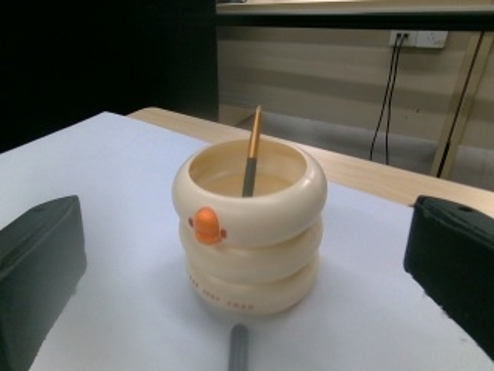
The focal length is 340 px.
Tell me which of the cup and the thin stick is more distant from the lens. The thin stick.
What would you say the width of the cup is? 9.5 cm.
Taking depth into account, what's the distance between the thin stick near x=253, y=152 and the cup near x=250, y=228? 6.9 cm.
